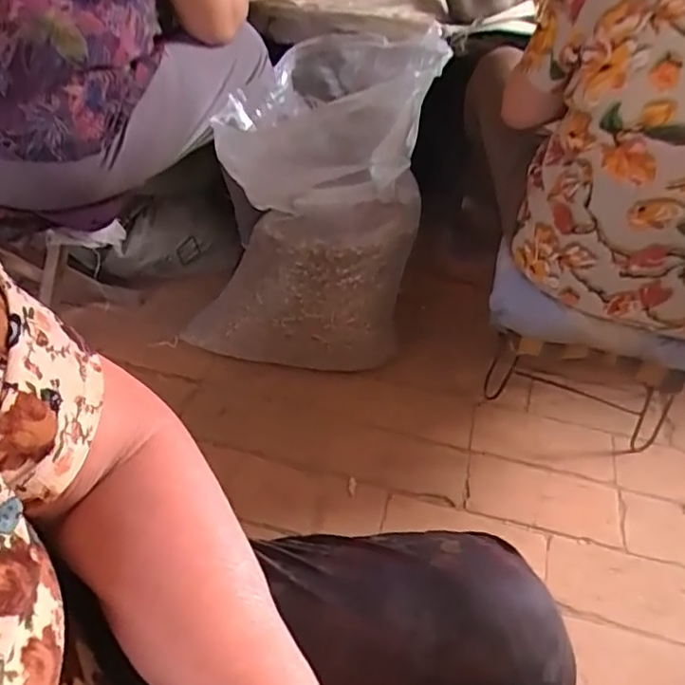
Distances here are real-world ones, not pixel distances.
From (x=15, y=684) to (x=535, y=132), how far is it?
931mm

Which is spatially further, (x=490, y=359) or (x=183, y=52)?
(x=490, y=359)

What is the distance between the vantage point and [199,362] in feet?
3.777

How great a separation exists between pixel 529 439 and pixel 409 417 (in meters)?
0.213

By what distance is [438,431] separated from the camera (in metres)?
1.057

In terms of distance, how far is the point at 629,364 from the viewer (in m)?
0.906

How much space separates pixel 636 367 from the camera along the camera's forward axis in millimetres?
900

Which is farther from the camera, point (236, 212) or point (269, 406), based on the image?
point (236, 212)

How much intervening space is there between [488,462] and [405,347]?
9.89 inches

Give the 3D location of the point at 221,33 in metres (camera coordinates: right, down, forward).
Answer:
(-0.178, -0.453, 0.897)

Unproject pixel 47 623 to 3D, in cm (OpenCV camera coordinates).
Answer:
(-12.9, 12.3, 26.8)

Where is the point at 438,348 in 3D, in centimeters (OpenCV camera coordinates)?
(18.1, 1.2, 114.8)

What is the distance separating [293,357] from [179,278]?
329mm

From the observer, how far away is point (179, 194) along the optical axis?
113.7 cm

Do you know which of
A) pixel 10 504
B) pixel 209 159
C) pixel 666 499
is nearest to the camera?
pixel 10 504

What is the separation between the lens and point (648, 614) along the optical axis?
2.785 feet

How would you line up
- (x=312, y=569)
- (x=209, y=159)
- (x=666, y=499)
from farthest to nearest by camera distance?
(x=209, y=159) > (x=666, y=499) > (x=312, y=569)

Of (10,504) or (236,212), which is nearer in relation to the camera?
(10,504)

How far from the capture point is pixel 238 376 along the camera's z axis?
1.103 m

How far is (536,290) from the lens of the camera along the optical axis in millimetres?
892

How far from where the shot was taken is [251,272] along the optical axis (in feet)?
3.346

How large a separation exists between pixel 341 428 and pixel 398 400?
123 millimetres

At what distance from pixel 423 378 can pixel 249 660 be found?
33.92 inches
